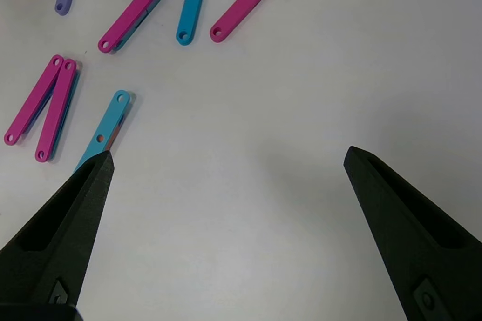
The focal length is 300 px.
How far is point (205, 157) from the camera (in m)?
0.31
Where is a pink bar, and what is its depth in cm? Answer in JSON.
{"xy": [18, 127], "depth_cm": 37.4}
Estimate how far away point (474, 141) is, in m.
0.24
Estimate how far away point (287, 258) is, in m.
0.27
